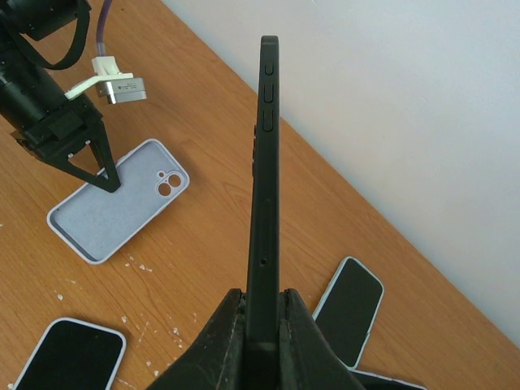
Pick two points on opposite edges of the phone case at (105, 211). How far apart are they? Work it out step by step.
Actual size ≈ 15.2 cm
Endpoints: (68, 244), (171, 154)
Size in pixels = √((171 − 68)² + (244 − 154)²) = 137 px
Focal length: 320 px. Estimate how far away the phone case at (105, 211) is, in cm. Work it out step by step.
Depth = focal length × actual size / size in pixels = 320 × 15.2 / 137 = 35.5 cm
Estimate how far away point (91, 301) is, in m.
0.334
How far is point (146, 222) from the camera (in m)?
0.376
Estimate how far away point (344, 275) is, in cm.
45.5
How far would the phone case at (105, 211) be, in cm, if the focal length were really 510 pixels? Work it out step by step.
Depth = focal length × actual size / size in pixels = 510 × 15.2 / 137 = 56.6 cm
